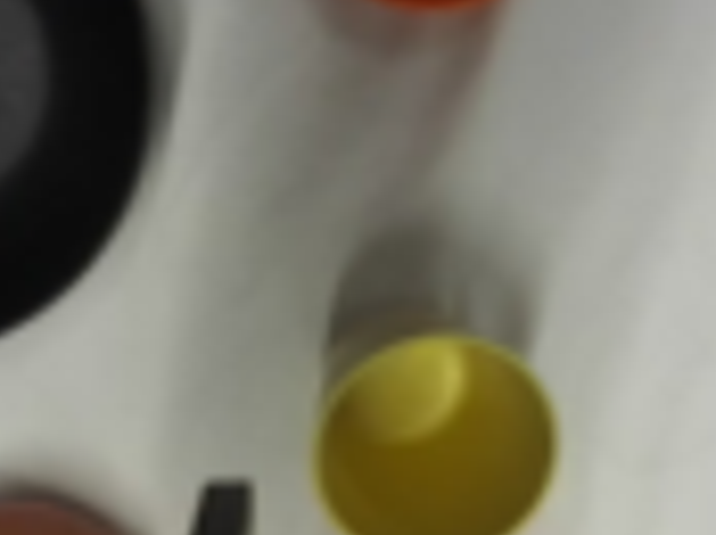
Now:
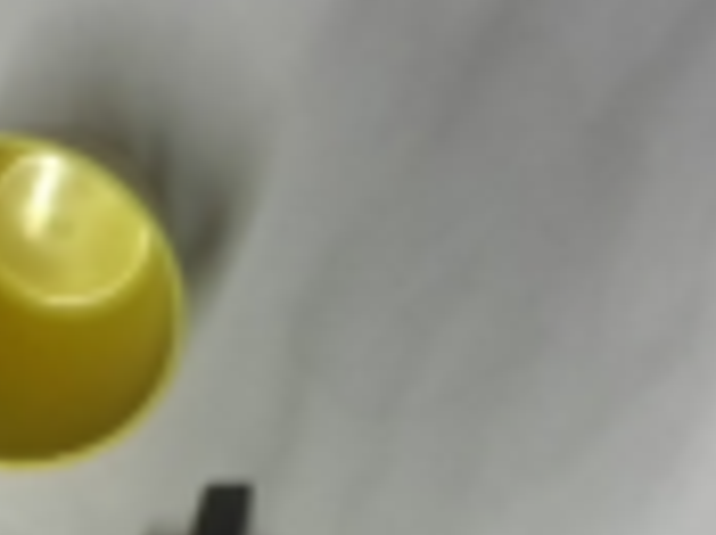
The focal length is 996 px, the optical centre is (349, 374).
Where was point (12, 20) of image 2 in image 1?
[345, 235]
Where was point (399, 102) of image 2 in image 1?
[637, 231]
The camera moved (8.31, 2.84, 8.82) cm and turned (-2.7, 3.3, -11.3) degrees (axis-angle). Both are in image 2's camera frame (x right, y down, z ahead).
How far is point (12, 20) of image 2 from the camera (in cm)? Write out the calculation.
In image 1: (345, 235)
Lens distortion: small
Without the rotation = (345, 235) rotated by (2.7, -3.3, 11.3) degrees = (320, 183)
Disparity in x = 320 − 12 = 308 px
Pixels from centre = 320 − 349 = -29 px
Depth = (focal length × move right − pixels from centre × move ahead) ÷ disparity = (996 × 8.31 − (-29) × 8.82) ÷ 308 = (8276.76 − (-255.78)) ÷ 308 = 8532.54 ÷ 308 = 27.7 cm
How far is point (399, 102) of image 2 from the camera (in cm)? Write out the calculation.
In image 1: (637, 231)
Lens distortion: small
Without the rotation = (637, 231) rotated by (2.7, -3.3, 11.3) degrees = (604, 239)
Disparity in x = 604 − 399 = 205 px
Pixels from centre = 604 − 349 = 255 px
Depth = (focal length × move right − pixels from centre × move ahead) ÷ disparity = (996 × 8.31 − 255 × 8.82) ÷ 205 = (8276.76 − 2249.1) ÷ 205 = 6027.66 ÷ 205 = 29.4 cm
